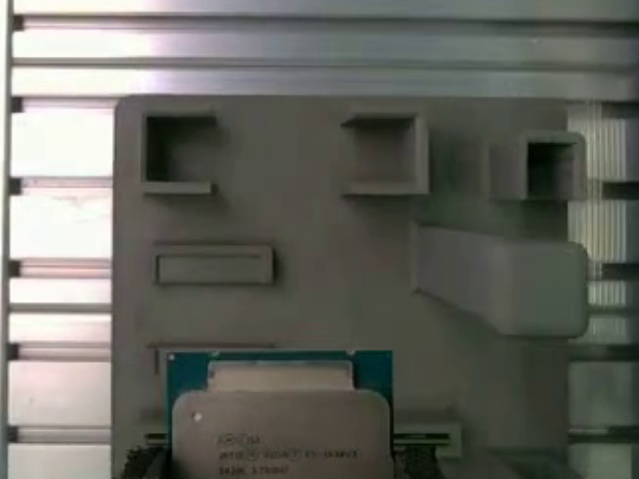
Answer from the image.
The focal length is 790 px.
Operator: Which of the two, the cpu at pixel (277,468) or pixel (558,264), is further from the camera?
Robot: pixel (558,264)
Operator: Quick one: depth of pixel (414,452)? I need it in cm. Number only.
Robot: 16.0
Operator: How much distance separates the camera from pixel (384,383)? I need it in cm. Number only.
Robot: 16.7
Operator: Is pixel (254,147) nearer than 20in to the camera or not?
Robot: Yes
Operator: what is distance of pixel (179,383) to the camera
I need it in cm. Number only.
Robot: 15.9
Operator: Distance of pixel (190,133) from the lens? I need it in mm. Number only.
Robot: 368
